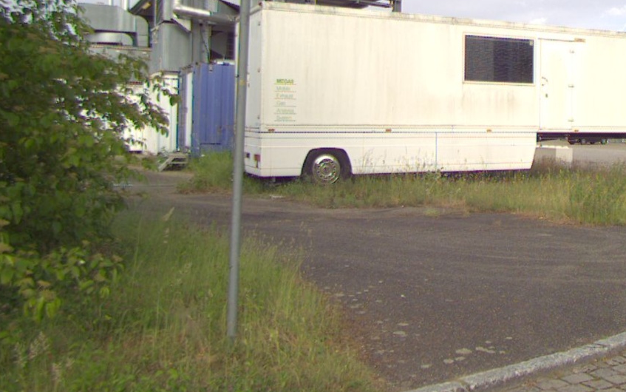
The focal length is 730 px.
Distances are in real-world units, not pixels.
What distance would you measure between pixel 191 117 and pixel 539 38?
9.99m

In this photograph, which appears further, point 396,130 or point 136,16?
point 136,16

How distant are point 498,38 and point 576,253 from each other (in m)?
11.5

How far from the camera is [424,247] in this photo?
8.21 meters

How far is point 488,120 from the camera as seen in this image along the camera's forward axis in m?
16.0

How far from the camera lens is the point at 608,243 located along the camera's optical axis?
835 centimetres

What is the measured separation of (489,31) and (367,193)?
5.26m

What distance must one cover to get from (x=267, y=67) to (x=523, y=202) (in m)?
5.59

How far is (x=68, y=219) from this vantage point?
6.21 metres

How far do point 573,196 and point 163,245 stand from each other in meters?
6.72

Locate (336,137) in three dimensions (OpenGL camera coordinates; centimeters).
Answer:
(50, 115, -1497)

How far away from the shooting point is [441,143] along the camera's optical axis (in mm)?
15665

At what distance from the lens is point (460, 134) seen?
15.8 m

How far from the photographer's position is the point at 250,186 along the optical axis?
48.4 ft

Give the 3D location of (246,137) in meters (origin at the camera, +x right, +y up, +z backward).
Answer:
(-1.29, 1.14, -15.20)

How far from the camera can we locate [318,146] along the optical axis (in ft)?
48.8

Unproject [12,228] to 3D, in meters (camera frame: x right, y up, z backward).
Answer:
(-1.99, -0.19, -5.45)

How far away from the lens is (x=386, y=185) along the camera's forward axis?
45.9 feet

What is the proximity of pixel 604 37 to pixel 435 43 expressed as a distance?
474 cm

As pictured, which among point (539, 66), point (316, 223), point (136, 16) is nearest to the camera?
point (316, 223)

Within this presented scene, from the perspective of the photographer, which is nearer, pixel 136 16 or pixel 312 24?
pixel 312 24

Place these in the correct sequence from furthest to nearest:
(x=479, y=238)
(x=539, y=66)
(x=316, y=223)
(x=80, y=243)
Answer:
(x=539, y=66) > (x=316, y=223) > (x=479, y=238) > (x=80, y=243)
